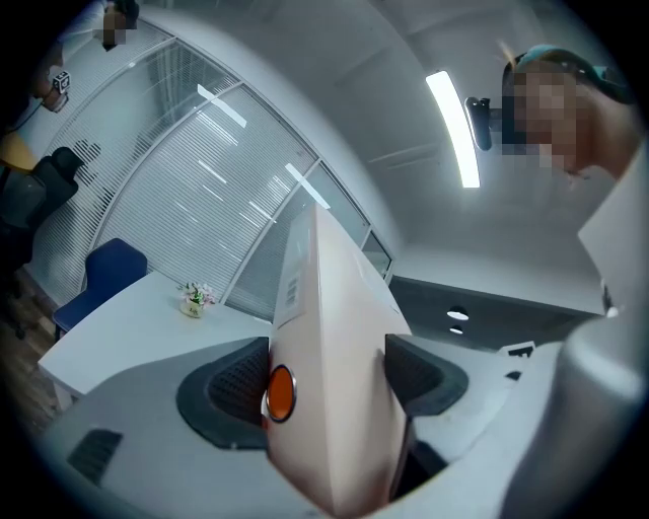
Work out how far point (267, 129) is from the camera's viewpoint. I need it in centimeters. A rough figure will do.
The camera is 103 cm from point (267, 129).

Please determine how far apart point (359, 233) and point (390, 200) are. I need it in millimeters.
approx 941 mm

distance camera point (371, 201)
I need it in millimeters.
Estimated at 1919 mm.

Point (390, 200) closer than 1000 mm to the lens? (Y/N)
N

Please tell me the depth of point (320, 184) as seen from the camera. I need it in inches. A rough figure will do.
Close to 57 in.

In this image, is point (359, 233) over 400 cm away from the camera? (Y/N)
N

